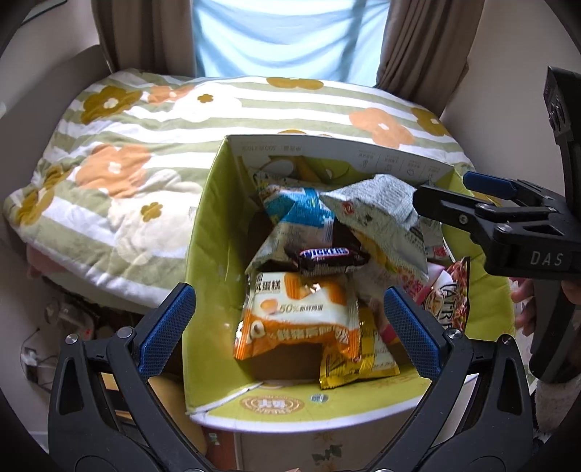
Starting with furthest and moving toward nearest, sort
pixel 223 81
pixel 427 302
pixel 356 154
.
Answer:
pixel 223 81 > pixel 356 154 > pixel 427 302

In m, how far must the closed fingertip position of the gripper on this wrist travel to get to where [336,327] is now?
0.09

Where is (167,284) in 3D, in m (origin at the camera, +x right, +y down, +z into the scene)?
(-0.293, 0.146, 0.461)

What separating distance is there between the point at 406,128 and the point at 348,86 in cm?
39.0

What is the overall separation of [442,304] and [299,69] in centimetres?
147.7

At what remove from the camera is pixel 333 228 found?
0.24m

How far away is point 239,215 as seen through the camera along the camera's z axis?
0.946ft

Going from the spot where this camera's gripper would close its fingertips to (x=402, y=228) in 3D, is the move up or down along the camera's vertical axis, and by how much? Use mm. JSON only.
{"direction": "up", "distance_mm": 30}

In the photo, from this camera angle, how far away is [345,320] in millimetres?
191

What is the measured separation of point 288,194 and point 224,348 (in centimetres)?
16.8

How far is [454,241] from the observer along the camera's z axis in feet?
0.86

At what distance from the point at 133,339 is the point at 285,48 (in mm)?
1500

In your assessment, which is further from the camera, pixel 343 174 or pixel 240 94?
pixel 240 94

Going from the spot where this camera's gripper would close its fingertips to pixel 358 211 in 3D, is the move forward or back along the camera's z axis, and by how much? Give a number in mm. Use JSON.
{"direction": "forward", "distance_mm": 58}

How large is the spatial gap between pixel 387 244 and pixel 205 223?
0.522 feet

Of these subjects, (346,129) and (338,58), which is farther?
(338,58)

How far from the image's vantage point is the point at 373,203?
0.18 m

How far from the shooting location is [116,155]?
0.59m

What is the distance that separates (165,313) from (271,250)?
0.16 meters

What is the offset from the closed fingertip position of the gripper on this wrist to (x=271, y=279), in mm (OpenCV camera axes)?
(-19, 23, 95)

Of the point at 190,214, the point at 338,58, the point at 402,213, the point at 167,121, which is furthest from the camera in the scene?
the point at 338,58

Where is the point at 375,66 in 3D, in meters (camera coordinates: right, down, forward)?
(0.567, -1.048, 1.146)

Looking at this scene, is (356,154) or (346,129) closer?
(356,154)

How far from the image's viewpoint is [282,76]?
3.974 ft

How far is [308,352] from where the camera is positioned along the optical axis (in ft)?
0.76

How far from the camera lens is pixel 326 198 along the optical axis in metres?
0.20

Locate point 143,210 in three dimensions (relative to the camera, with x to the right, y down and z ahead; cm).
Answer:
(-41.2, -3.5, 53.0)
